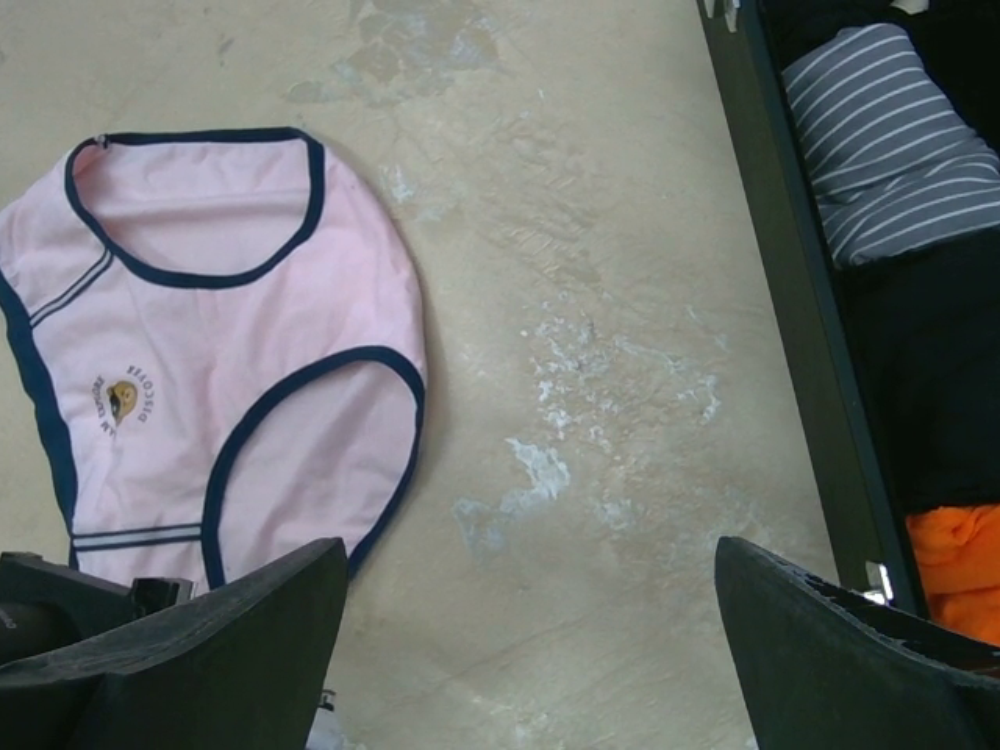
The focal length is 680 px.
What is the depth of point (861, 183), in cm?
24.5
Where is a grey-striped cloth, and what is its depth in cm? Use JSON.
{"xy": [913, 188], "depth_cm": 23.3}
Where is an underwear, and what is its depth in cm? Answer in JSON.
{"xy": [200, 272], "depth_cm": 35.3}
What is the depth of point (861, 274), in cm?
23.8
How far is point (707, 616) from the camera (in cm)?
27.8
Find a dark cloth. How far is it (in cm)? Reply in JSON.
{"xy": [946, 336], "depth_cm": 22.5}
